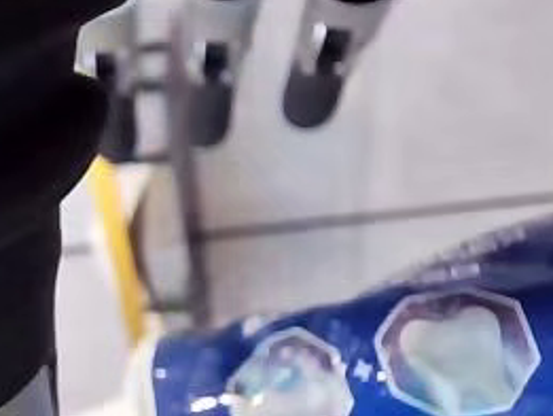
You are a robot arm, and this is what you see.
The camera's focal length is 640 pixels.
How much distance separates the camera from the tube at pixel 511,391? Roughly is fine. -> 10 centimetres
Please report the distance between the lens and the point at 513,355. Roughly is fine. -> 9 centimetres
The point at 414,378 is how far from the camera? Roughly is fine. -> 10 centimetres
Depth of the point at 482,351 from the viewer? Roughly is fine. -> 9 centimetres
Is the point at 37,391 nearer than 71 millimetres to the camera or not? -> no
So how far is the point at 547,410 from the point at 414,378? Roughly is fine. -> 2 centimetres
